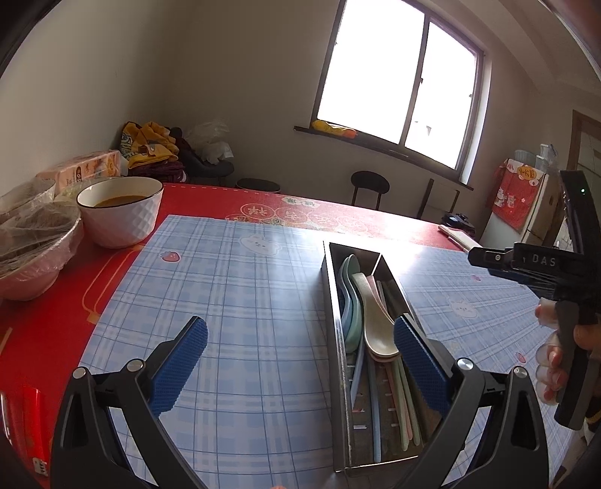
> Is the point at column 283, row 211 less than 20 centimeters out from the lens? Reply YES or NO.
NO
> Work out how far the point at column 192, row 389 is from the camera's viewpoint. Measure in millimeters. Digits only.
141
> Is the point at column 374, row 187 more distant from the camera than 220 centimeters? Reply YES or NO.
NO
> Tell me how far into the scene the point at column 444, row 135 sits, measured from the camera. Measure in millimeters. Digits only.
1428
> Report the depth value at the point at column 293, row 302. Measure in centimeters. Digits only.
25.9
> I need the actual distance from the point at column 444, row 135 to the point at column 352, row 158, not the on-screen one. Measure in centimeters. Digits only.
94.5
